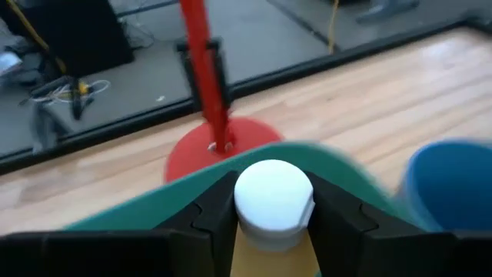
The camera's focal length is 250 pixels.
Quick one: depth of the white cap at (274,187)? 88 mm.
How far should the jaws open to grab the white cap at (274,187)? 27 mm.
